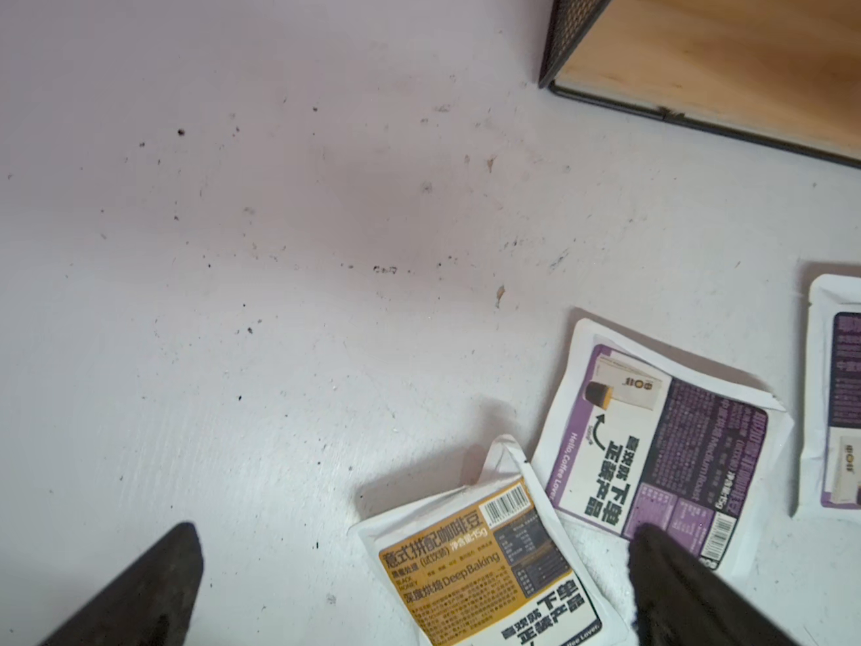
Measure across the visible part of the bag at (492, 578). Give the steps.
Actual size ≈ 8.4 cm
Endpoints: (416, 624), (566, 535)
Size in pixels = √((566 - 416)² + (624 - 535)²) = 174 px
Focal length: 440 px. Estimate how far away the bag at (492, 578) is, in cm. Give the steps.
Depth = focal length · actual size / size in pixels = 440 · 8.4 / 174 = 21.2 cm
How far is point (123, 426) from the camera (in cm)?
21.6
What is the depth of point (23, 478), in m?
0.213
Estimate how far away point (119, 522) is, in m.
0.215
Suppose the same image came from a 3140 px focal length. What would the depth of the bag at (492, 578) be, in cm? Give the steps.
Depth = focal length · actual size / size in pixels = 3140 · 8.4 / 174 = 151.6 cm
